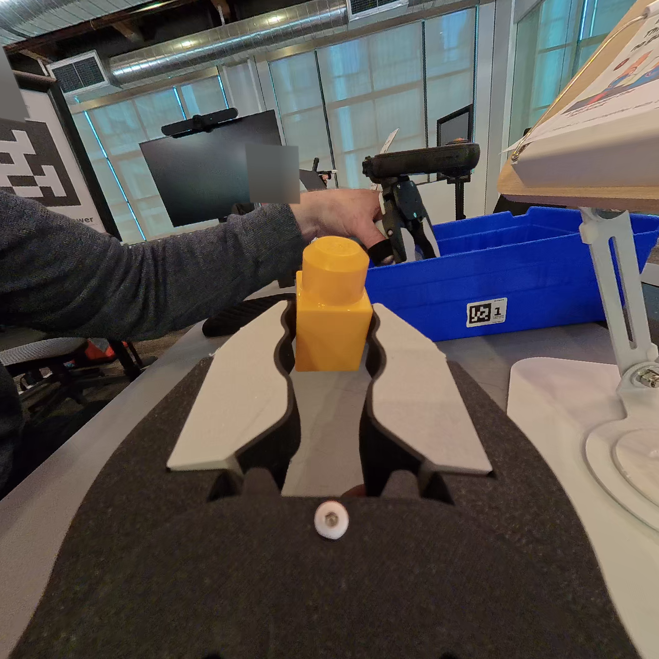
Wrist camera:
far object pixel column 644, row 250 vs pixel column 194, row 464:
pixel column 644, row 250
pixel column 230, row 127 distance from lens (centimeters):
319.8
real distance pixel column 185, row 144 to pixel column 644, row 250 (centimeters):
421.3
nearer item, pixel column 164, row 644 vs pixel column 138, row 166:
pixel column 164, row 644
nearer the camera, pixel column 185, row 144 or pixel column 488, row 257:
pixel column 488, row 257
